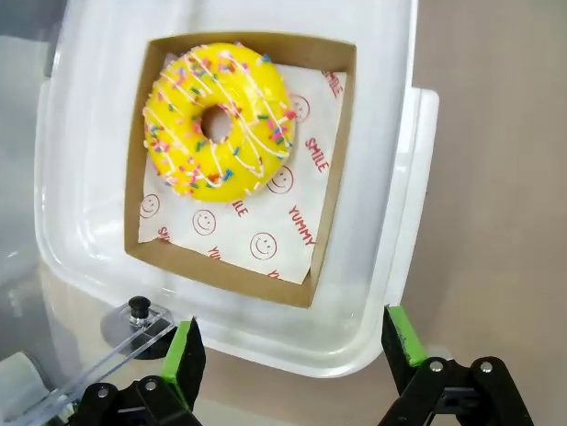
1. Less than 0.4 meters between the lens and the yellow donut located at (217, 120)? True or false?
true
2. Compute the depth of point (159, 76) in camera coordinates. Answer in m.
0.193 meters
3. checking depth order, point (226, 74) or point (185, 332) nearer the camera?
point (185, 332)
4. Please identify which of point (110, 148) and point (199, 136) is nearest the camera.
point (199, 136)
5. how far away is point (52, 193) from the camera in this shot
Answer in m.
0.251 meters
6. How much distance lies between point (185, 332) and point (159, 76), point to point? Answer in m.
0.158 meters
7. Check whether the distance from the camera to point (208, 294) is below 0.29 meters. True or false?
true
